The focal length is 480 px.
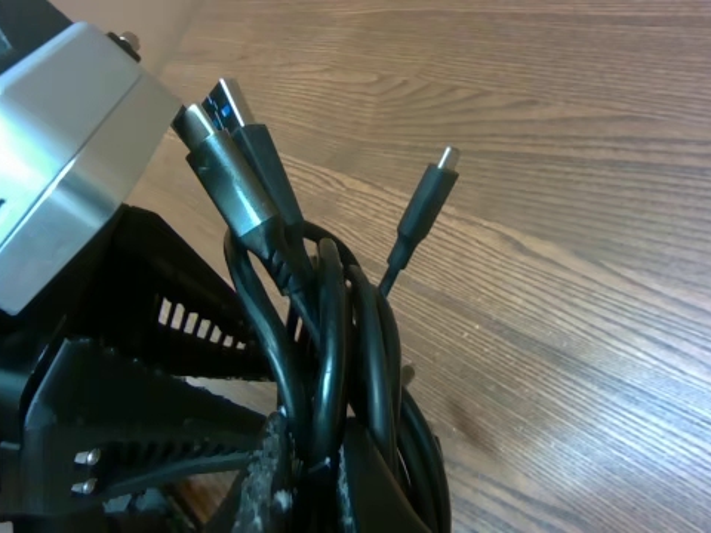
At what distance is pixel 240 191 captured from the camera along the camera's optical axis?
97 mm

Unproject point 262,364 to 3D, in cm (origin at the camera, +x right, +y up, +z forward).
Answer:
(-3.4, -3.5, 17.2)

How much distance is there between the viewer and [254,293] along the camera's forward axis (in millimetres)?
99

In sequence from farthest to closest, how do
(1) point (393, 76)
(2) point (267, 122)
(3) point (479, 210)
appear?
(2) point (267, 122)
(1) point (393, 76)
(3) point (479, 210)

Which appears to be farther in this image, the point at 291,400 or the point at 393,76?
the point at 393,76

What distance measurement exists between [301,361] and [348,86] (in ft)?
1.706

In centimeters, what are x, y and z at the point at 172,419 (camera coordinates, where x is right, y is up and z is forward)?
(-4.7, -3.9, 12.1)

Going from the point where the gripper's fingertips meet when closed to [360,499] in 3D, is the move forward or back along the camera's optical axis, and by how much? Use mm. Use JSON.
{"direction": "back", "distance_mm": 32}

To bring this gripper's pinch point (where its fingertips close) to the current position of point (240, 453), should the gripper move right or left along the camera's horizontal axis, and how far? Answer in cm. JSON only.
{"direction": "left", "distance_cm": 3.0}

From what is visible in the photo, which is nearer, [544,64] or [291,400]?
[291,400]

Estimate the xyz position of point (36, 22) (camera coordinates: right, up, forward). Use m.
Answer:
(-0.057, 0.044, 0.083)

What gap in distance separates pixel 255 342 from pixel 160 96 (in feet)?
0.322

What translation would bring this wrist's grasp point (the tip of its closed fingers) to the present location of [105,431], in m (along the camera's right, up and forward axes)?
(-0.054, -0.005, 0.016)

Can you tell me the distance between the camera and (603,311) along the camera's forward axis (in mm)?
347

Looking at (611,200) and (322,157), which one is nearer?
(611,200)

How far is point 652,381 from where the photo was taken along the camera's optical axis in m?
0.318

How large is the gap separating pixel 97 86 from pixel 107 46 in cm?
1.2

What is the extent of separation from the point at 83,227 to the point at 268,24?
71.1 cm

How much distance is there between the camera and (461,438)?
0.363 m

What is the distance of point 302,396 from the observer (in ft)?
0.287

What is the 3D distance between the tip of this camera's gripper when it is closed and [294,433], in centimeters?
1.5

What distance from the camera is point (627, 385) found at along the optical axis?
1.061ft

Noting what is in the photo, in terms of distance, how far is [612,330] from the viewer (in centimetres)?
33.9

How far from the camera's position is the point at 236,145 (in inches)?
3.98

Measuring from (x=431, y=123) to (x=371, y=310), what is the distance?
0.413 metres

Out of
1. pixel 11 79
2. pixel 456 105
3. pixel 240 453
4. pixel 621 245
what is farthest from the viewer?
pixel 456 105

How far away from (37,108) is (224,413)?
3.60 inches
